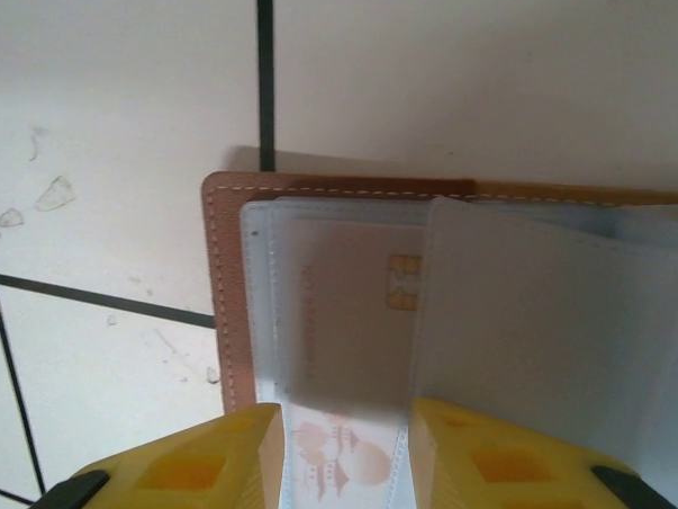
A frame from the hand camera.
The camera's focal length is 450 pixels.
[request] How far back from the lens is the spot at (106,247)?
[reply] 12.2 centimeters
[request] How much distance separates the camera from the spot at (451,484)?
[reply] 6.1 centimeters
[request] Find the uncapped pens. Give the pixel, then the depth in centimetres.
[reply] Not in frame
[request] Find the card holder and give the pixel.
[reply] (218,303)
